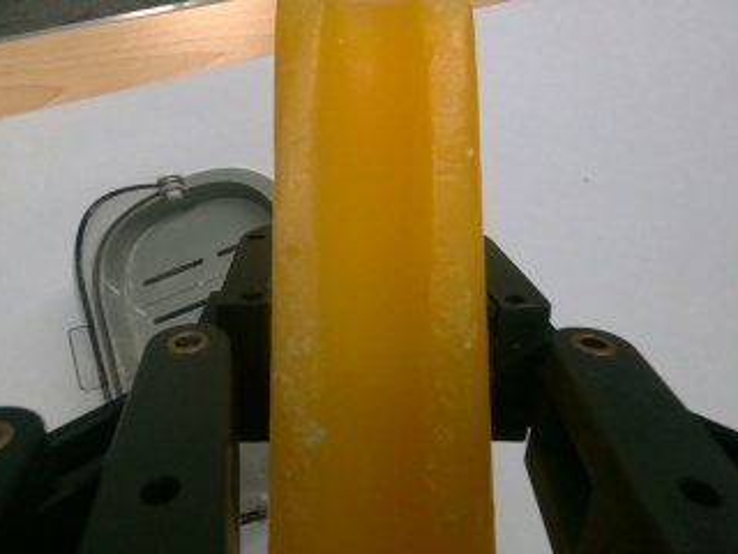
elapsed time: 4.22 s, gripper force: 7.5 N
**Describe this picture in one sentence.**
A black robotic gripper holds a long, waxy orange-yellow block upright in front of the camera, with a grey container with slots lying on a white surface behind it.

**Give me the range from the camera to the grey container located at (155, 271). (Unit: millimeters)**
192 millimeters.

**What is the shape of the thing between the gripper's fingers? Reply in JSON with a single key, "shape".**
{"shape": "long rectangular bar"}

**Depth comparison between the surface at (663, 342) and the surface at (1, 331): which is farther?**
The surface at (663, 342).

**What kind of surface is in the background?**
It is a plain white surface with a strip of light wood visible along one edge.

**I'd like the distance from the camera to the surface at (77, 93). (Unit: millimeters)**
257 millimeters.

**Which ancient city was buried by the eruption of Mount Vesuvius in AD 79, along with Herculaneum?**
Pompeii was buried by that eruption.

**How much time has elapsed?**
The elapsed time is 4.22 s.

